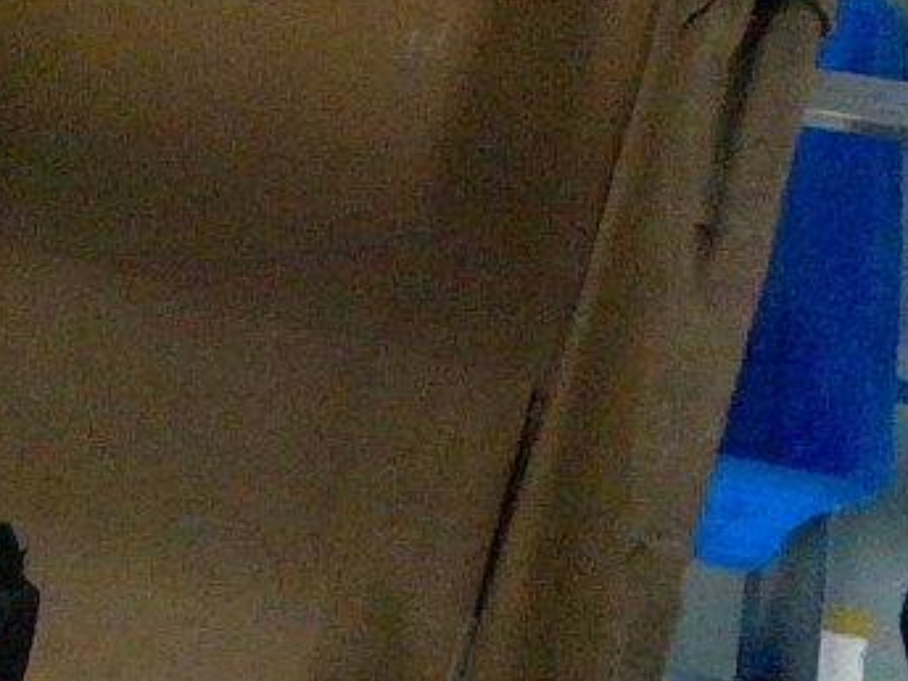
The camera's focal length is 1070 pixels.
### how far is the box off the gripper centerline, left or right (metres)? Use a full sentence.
Seen from the wrist camera, the box is offset from the fingertips by 0.060 m to the left.

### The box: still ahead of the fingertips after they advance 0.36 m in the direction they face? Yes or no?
no

